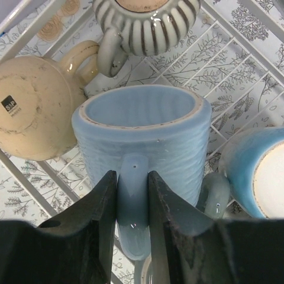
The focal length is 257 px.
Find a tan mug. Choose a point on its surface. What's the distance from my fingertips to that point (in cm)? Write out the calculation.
Where the fingertips would meet: at (132, 176), depth ≈ 14.9 cm
Tan mug: at (31, 114), depth ≈ 21.2 cm
Forward = object depth - fingertip depth = 21.2 - 14.9 = 6.3 cm
Right of the fingertips ≈ -8.4 cm
Down from the fingertips ≈ -4.3 cm
Distance = √(forward² + right² + down²) = √(6.3² + (-8.4)² + (-4.3)²) = 11.3 cm
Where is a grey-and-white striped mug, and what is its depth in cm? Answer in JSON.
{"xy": [147, 23], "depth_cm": 21.5}
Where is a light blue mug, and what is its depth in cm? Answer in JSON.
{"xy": [144, 139], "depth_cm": 14.4}
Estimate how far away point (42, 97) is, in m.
0.213
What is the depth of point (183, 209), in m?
0.088
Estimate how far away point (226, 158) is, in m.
0.245
